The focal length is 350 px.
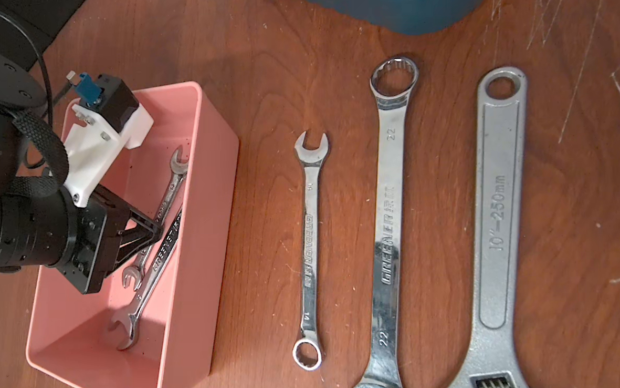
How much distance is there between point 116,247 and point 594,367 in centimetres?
31.1

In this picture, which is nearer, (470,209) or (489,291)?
(489,291)

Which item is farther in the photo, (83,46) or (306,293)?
(83,46)

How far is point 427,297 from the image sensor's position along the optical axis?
267mm

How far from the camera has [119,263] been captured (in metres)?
0.29

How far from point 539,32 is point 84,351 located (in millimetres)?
431

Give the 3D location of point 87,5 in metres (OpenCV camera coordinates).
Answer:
(-0.303, -0.242, 0.445)

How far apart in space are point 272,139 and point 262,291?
0.13 m

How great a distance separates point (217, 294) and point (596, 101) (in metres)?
0.28

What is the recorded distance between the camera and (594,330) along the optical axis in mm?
243

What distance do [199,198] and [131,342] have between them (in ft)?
0.57

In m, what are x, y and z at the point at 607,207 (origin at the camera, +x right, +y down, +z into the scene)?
(0.166, 0.010, 0.255)

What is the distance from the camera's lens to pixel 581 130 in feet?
0.88

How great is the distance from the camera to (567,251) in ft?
0.84

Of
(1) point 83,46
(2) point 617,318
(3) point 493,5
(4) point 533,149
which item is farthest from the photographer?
(1) point 83,46

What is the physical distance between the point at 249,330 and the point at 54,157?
19.9cm

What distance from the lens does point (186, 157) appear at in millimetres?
343

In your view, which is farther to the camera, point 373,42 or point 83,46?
point 83,46

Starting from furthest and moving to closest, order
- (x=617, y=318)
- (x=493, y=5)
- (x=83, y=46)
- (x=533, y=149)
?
(x=83, y=46) > (x=493, y=5) > (x=533, y=149) > (x=617, y=318)

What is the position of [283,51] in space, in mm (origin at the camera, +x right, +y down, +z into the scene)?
(-28, -121, 339)

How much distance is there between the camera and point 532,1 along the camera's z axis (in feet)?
0.95

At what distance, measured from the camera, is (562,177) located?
0.26m

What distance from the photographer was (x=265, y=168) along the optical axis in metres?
0.32
